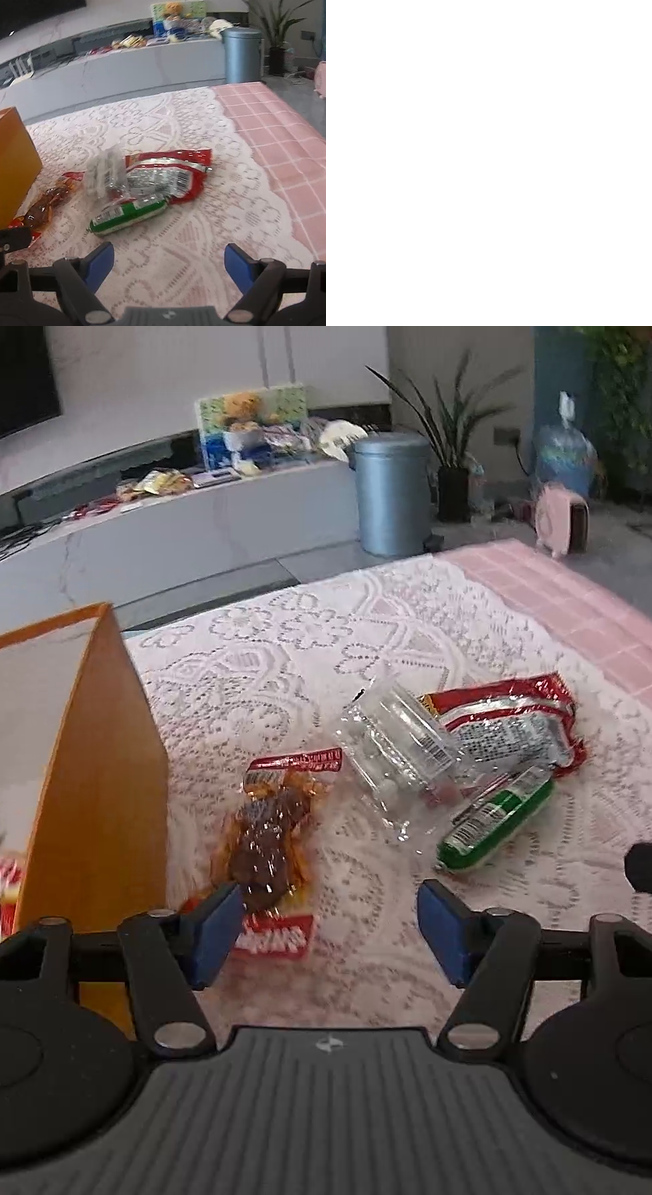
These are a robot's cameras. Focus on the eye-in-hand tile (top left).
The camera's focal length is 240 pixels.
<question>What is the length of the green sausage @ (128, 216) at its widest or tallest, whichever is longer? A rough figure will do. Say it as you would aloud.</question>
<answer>Three inches.</answer>
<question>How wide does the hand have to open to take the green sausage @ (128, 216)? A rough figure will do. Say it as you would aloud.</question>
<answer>One inch.</answer>
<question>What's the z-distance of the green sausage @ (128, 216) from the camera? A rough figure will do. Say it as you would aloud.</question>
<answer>Ten inches.</answer>
